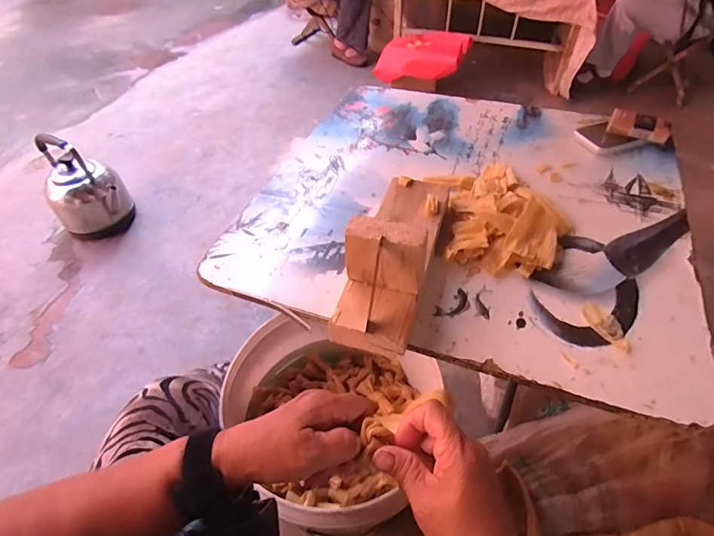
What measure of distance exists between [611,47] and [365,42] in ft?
3.739

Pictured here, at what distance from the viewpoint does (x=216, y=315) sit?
111.9cm

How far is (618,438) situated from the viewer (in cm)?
65.9

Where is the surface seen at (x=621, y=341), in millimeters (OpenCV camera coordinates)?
(283, 79, 448)

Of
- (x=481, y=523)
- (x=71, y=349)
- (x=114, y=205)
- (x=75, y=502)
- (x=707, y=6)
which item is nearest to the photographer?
(x=481, y=523)

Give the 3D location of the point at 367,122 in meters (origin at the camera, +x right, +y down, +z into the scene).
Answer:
(0.020, -0.280, 0.806)

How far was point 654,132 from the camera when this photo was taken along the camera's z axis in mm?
671

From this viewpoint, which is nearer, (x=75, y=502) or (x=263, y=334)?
(x=75, y=502)

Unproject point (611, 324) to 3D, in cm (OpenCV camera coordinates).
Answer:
(28.2, 6.2, 46.6)

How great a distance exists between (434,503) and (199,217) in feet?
4.276

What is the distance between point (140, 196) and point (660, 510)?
157.8 centimetres

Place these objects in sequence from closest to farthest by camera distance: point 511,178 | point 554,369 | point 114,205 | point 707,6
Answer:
point 554,369, point 511,178, point 114,205, point 707,6

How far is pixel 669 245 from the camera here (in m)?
0.541

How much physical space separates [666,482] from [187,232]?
51.43 inches

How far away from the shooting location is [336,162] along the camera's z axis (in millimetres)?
715

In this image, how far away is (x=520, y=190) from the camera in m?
0.625

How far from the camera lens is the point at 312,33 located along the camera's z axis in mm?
2480

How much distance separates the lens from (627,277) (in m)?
0.511

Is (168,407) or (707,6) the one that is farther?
(707,6)

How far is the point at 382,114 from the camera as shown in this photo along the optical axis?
2.718 feet

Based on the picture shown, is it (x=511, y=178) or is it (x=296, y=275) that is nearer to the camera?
(x=296, y=275)

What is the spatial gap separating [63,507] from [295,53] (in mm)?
2463

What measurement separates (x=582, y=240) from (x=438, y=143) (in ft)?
0.985
